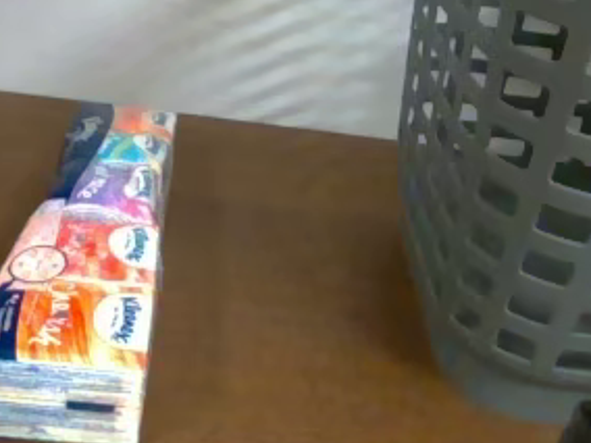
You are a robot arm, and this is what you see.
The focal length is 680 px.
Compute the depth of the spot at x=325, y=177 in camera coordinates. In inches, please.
21.5 in.
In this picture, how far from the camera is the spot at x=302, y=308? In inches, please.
15.7 in.
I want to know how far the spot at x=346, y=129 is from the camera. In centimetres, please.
62.3 cm.
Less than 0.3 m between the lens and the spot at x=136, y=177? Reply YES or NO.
NO.
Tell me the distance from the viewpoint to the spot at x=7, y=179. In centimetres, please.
47.0 cm.
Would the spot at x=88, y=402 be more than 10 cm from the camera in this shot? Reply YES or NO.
YES.
